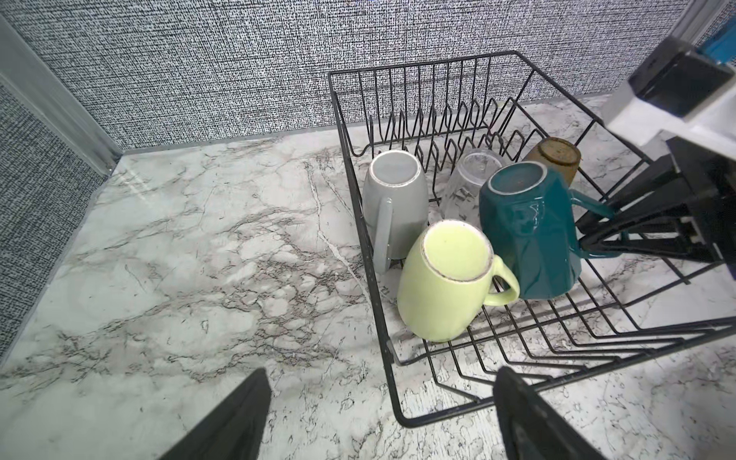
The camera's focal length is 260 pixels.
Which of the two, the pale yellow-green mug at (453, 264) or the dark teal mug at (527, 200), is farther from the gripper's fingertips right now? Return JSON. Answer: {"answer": "dark teal mug"}
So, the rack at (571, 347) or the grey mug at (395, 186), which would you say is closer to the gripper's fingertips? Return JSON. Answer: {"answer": "grey mug"}
